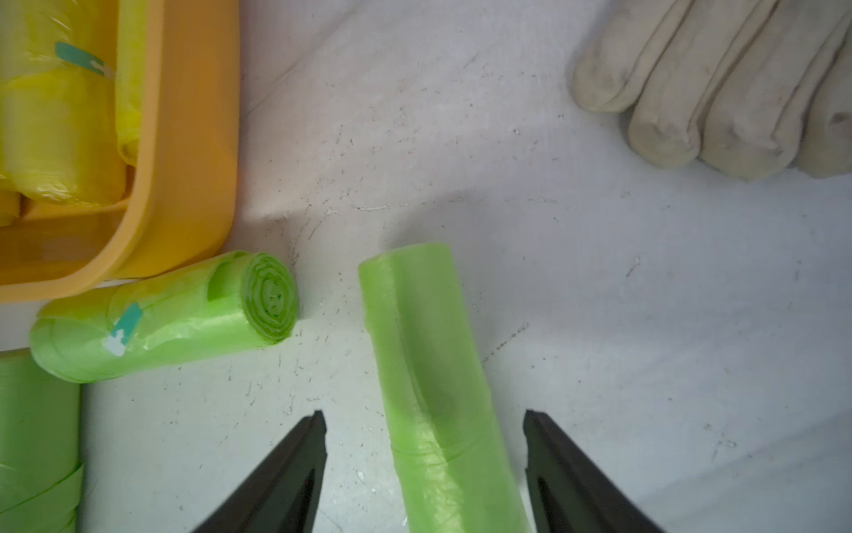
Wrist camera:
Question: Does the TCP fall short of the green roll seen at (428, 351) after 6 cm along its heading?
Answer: No

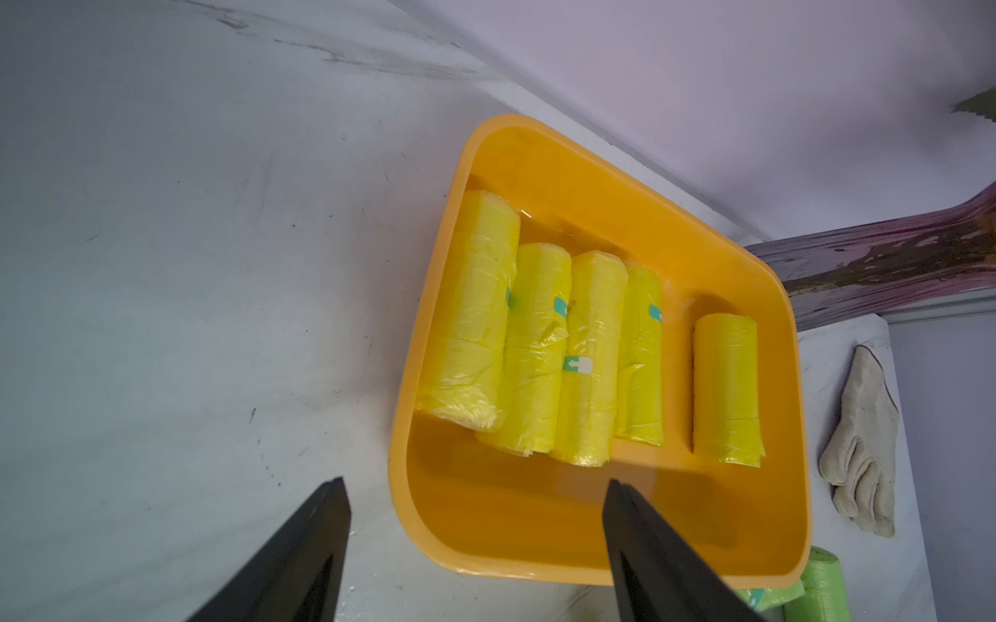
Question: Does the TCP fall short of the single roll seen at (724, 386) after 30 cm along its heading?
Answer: No

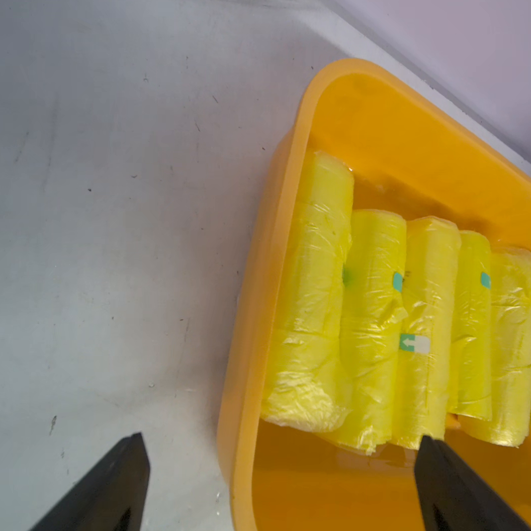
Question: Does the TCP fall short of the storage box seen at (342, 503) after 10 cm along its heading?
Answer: No

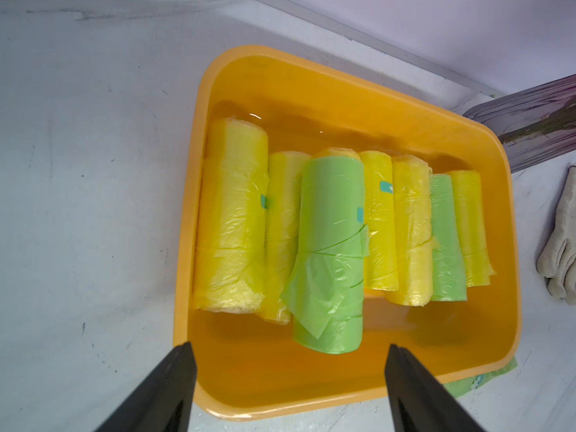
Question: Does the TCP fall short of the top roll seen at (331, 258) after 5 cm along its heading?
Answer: Yes

